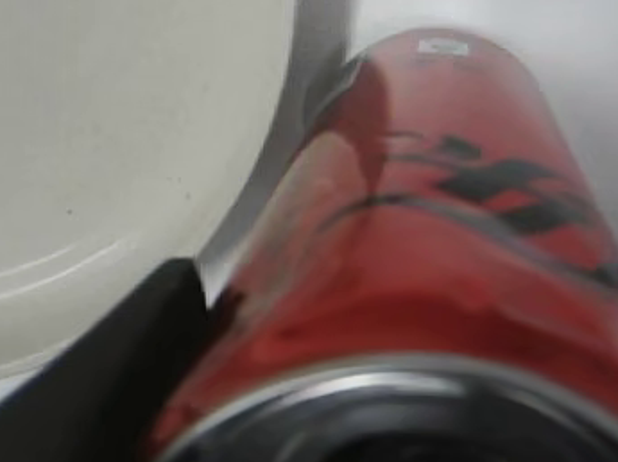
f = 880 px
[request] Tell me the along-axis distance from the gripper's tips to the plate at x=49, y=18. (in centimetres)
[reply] 10.0 cm
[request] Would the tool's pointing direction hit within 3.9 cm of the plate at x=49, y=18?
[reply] no
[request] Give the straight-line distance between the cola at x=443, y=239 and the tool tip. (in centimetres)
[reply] 3.5 cm
